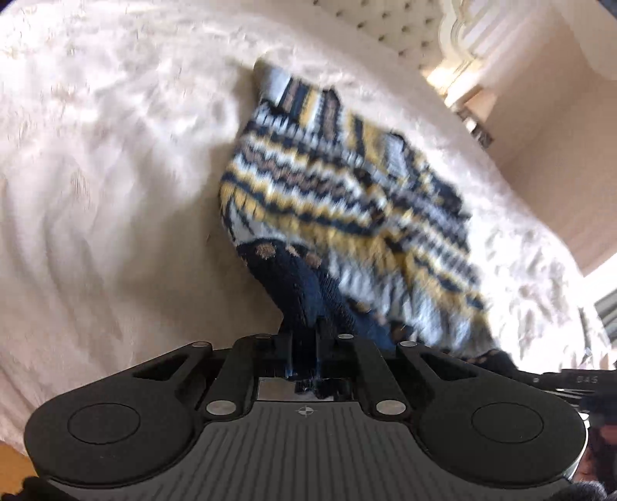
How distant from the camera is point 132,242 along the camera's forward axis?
16.8 centimetres

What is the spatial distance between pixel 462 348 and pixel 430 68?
1.903 m

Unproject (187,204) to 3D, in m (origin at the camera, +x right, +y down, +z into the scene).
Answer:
(-0.092, -0.040, 0.203)

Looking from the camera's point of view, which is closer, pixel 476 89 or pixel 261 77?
pixel 261 77

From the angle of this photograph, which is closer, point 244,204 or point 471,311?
point 244,204

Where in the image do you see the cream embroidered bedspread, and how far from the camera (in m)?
(115, 192), 0.174 m

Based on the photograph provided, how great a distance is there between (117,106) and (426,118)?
0.941m

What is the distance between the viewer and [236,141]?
0.886 ft

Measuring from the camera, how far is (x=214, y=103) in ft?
0.939

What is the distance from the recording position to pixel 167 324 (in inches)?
6.27

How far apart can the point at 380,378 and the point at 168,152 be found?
0.236 m

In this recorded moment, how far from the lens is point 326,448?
4.8 centimetres

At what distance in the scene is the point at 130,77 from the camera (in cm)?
23.2

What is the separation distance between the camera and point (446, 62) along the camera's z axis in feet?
4.643

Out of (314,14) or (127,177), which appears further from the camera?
(314,14)

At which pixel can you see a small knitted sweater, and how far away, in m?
(347, 200), 0.305 m

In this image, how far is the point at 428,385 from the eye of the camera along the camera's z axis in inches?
2.62

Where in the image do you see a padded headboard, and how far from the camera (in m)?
(370,23), 1.248 m

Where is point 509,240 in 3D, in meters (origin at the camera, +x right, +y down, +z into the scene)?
(0.464, -0.039, 0.546)

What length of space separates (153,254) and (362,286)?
6.47 inches
